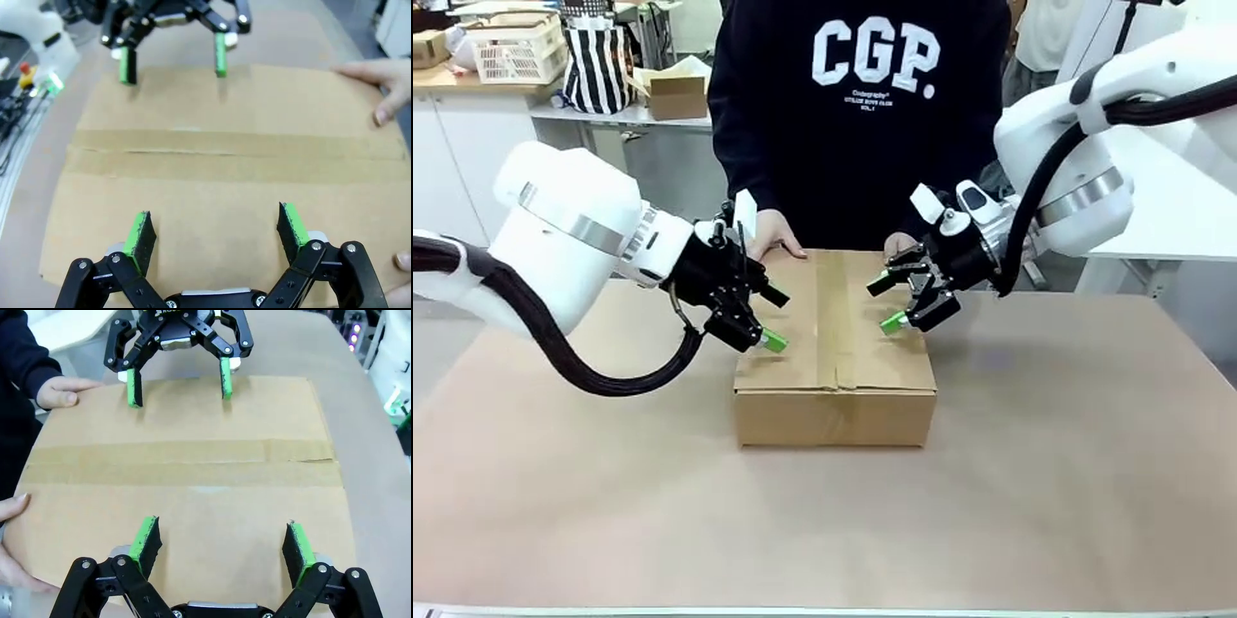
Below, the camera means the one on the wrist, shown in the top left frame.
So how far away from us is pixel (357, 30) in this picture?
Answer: approx. 2087 mm
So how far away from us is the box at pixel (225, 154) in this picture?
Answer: approx. 187 mm
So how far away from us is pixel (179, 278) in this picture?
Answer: approx. 138 mm
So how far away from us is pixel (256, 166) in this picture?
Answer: approx. 180 mm
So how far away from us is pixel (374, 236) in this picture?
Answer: approx. 138 mm
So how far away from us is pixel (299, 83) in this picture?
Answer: approx. 227 mm
